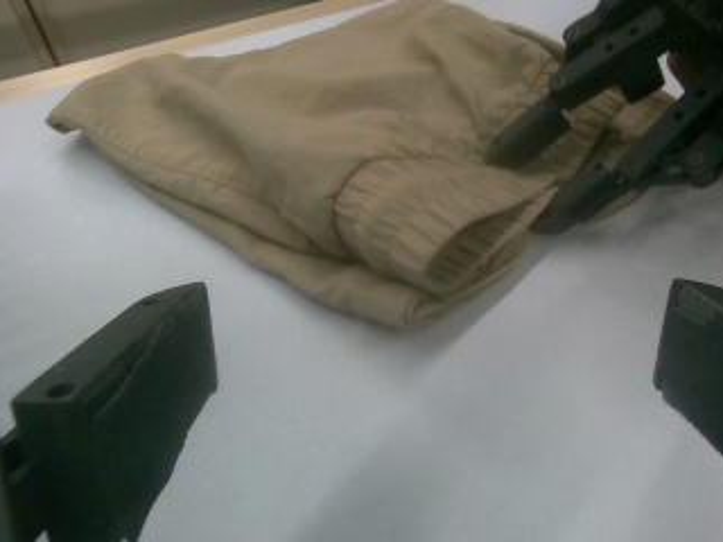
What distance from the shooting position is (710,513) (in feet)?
0.43

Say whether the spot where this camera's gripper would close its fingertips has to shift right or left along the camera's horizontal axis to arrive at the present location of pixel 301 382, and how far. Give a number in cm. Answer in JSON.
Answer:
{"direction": "left", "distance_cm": 3.6}

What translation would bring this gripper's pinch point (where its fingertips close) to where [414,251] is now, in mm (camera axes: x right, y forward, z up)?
(2, 49, 13)

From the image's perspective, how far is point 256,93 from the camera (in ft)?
0.90

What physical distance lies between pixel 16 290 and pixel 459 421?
180 millimetres

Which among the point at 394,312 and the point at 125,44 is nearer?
the point at 394,312

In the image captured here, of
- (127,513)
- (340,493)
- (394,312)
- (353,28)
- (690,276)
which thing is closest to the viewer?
(127,513)

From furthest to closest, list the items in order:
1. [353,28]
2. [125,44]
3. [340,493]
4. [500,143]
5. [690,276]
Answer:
[125,44] > [353,28] > [500,143] > [690,276] > [340,493]

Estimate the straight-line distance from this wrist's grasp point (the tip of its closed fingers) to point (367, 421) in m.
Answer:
0.06

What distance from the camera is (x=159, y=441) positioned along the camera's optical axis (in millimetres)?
75

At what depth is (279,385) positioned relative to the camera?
0.17 metres

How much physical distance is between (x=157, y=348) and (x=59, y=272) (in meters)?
0.16

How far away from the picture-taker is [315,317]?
0.19 m

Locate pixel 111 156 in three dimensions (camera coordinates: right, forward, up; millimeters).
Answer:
(-124, 248, 57)

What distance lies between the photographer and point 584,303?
18.7 centimetres

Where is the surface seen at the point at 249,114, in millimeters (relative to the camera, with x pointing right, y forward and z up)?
(-55, 243, 77)

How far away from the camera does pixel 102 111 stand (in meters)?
0.26

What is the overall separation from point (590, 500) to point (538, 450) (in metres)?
0.02

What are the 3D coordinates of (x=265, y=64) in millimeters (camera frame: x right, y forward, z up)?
(-58, 301, 127)

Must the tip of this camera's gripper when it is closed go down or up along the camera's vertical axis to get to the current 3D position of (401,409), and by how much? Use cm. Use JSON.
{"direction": "down", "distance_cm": 3.8}

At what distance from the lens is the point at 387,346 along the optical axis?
6.91 inches

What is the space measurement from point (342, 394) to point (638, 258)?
0.14 metres

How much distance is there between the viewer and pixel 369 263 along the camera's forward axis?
178 millimetres

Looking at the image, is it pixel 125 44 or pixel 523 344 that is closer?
pixel 523 344

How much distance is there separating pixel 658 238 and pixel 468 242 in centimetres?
9.9

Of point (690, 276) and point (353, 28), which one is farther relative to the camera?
point (353, 28)

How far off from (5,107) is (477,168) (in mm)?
302
